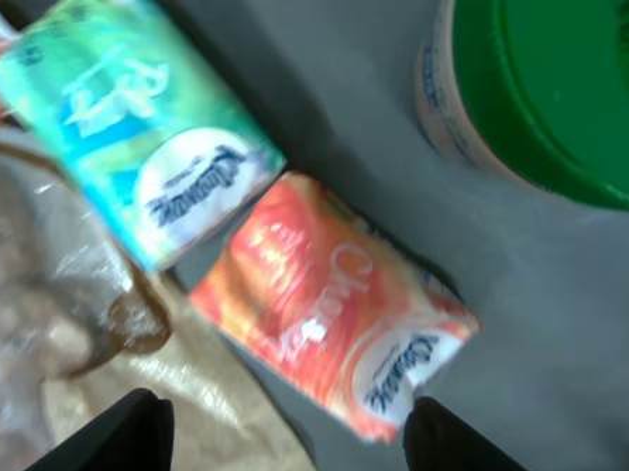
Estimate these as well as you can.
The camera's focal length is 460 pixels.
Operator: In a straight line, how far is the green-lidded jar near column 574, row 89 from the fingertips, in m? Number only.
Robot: 0.077
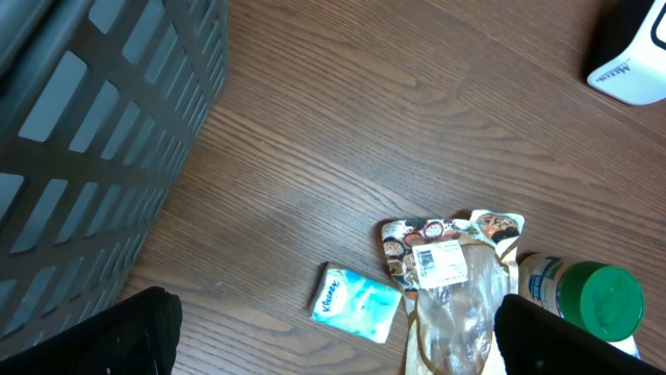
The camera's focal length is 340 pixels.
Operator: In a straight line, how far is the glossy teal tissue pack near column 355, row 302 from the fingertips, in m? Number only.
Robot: 0.226
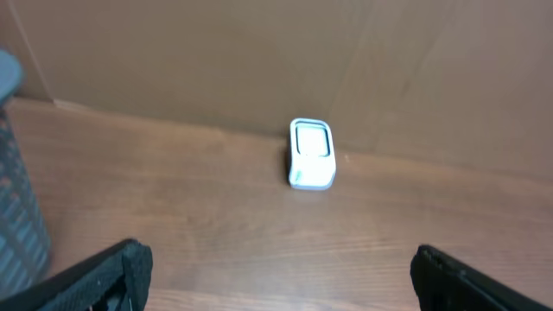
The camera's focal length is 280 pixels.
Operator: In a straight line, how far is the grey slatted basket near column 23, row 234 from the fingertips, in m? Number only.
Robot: 0.343
